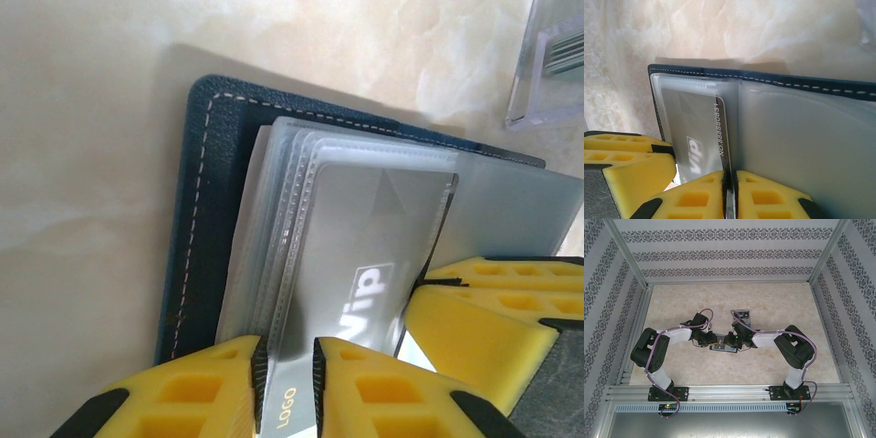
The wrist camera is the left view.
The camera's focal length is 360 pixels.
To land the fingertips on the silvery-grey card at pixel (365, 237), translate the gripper 0.8 inches right, 1.0 inches up and 0.7 inches forward.
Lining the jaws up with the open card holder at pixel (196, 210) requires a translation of 0.8 inches left and 1.6 inches up.
